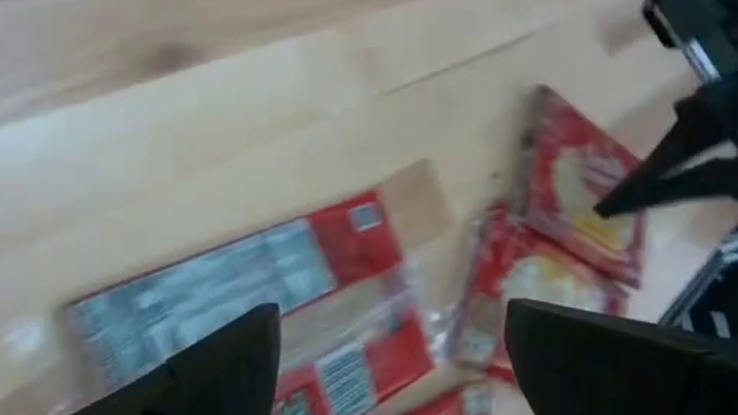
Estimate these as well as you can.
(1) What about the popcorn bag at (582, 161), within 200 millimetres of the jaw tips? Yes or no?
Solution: no
